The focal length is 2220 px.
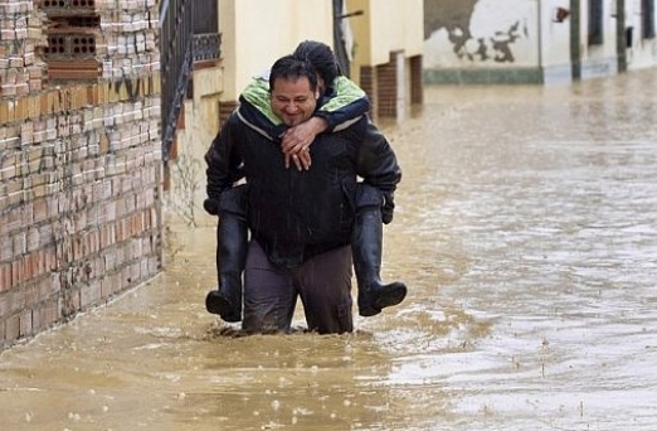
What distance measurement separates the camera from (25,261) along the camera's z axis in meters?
9.44

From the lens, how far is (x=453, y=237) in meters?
14.2

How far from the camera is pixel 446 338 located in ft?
32.0

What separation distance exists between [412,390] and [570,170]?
11.3 m

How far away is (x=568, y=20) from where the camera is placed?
40156mm

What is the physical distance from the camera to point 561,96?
33811 mm

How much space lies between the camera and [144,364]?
29.4 ft

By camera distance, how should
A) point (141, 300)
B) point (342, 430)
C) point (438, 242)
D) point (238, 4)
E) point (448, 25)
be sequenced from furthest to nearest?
point (448, 25), point (238, 4), point (438, 242), point (141, 300), point (342, 430)

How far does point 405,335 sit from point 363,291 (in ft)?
2.30

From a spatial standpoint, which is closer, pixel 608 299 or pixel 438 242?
pixel 608 299

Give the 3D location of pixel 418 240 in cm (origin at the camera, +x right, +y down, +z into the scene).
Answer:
(57, 16, 1407)

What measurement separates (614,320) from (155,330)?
83.0 inches

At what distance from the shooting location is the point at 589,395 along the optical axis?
8107 mm

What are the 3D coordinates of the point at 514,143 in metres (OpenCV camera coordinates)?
(1.94, -0.76, 23.25)

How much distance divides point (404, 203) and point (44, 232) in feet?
23.1

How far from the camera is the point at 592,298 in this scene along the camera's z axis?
11.1 meters

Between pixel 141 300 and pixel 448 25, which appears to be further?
pixel 448 25

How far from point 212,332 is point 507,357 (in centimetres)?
145

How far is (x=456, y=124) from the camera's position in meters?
26.7

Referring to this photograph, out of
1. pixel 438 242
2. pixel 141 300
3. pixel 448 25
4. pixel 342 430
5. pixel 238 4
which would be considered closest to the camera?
pixel 342 430

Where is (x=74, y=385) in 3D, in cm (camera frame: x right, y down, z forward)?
(-96, 64, 842)

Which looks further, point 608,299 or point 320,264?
point 608,299

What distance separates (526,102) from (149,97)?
20628 mm
